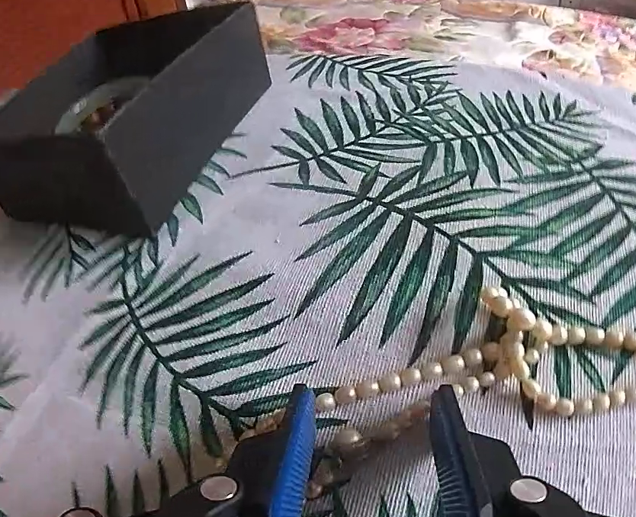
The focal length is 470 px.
From the camera, how far is the spot at 493,116, in meters? 0.216
Which would the camera see as farther away: the spot at 463,196 or the spot at 602,386? spot at 463,196
How far is the spot at 383,364 from me, looking through this camera, in meters? 0.139
